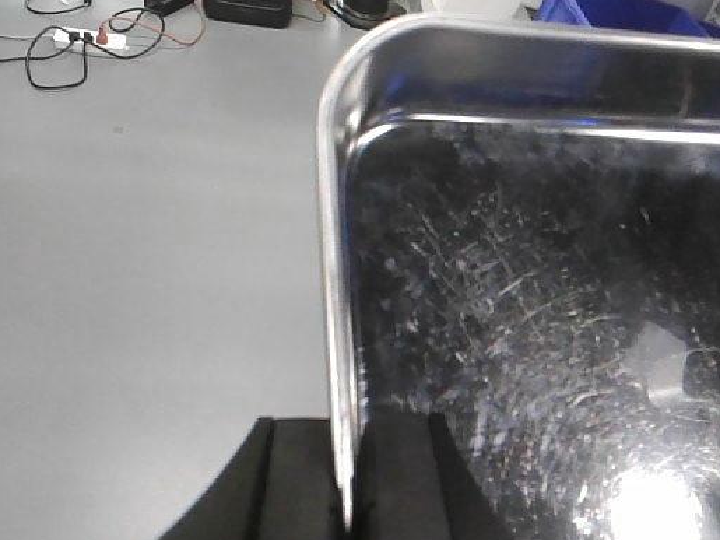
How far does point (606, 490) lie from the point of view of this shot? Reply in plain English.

The z-distance from the camera to point (606, 490) is 20.4 centimeters.

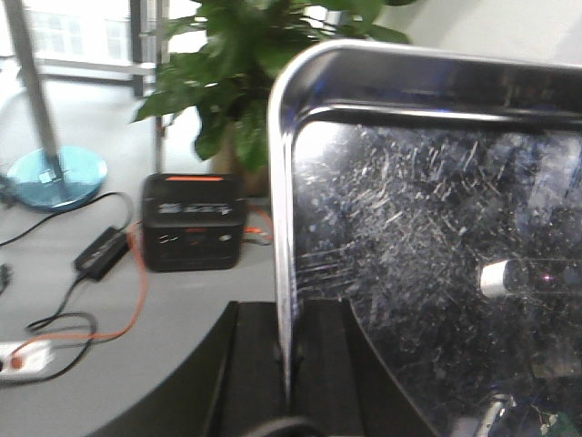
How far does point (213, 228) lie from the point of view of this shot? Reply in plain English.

The z-distance from the camera to point (213, 228) is 129.6 centimeters.

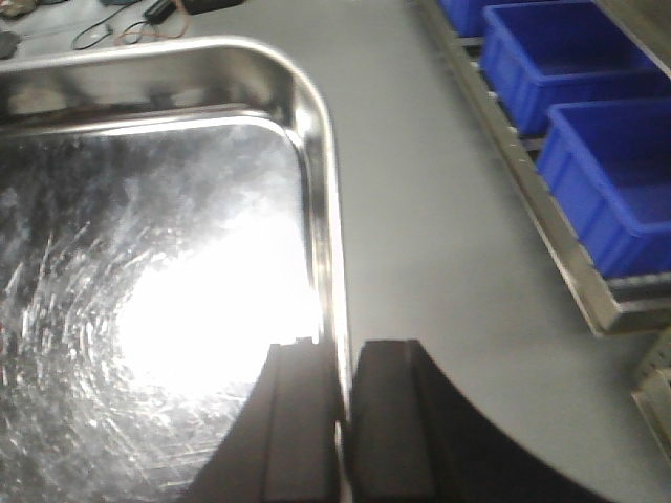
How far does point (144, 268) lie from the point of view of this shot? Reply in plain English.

The z-distance from the camera to point (144, 268) is 21.2 centimeters.

